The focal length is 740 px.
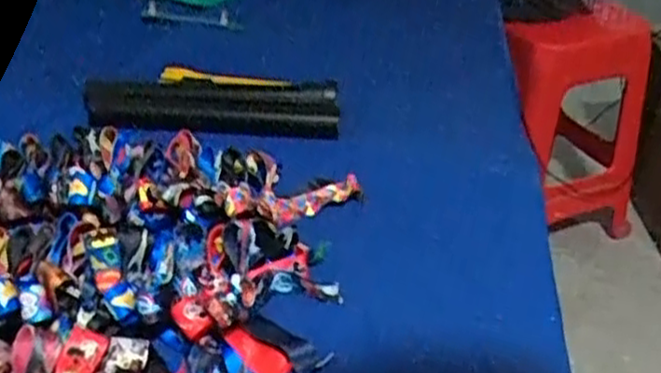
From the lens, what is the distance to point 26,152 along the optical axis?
0.559m

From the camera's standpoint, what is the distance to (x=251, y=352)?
0.445 metres

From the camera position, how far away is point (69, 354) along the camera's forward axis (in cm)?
40.3

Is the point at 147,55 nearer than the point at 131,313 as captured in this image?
No

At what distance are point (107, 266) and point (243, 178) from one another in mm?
142

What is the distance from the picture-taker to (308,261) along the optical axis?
1.666 feet

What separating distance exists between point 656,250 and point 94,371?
1474mm

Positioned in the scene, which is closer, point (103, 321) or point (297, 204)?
point (103, 321)

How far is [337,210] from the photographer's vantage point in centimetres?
57.6

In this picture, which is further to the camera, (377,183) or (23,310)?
(377,183)

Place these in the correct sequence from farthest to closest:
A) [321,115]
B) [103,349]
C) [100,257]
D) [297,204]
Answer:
[321,115] → [297,204] → [100,257] → [103,349]

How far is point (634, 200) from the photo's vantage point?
158.3cm

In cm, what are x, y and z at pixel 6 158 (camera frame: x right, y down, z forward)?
(-23.9, -2.1, 54.7)

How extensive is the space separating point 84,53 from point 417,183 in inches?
13.16

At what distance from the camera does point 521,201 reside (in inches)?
23.61

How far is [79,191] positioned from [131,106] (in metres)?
0.180

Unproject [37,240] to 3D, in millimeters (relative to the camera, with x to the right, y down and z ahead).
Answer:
(-188, 34, 478)

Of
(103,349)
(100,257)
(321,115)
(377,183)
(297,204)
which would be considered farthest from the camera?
(377,183)

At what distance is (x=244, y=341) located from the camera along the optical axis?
0.452 meters

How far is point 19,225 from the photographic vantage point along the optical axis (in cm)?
49.1

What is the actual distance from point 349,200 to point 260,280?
0.377 feet

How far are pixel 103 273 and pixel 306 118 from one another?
10.18 inches

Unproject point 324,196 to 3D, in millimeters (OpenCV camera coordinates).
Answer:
(-4, 8, 571)
